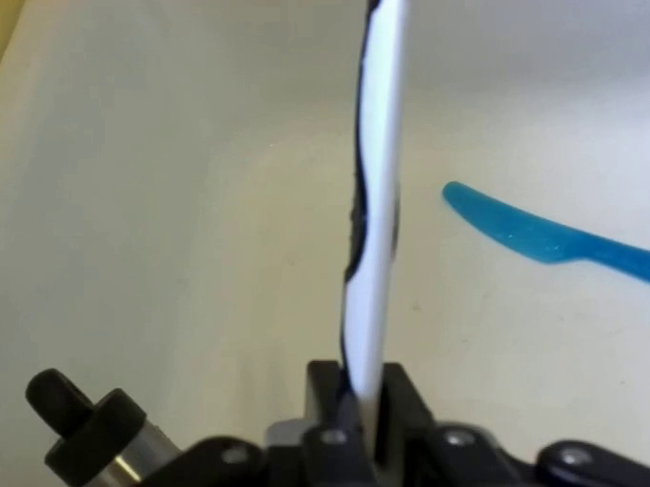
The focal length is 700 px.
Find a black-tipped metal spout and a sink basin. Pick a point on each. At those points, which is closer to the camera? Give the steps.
Black-tipped metal spout: pixel (102, 439), depth ≈ 23.2 cm
Sink basin: pixel (89, 229), depth ≈ 33.8 cm
Compare the depths: 23.2 < 33.8
Closer to the camera: black-tipped metal spout
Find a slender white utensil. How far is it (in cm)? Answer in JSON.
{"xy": [379, 181], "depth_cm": 14.3}
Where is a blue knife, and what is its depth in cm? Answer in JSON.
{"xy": [632, 258], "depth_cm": 34.4}
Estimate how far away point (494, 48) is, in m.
0.366
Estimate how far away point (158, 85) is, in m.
0.380
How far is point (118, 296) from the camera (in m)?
0.357
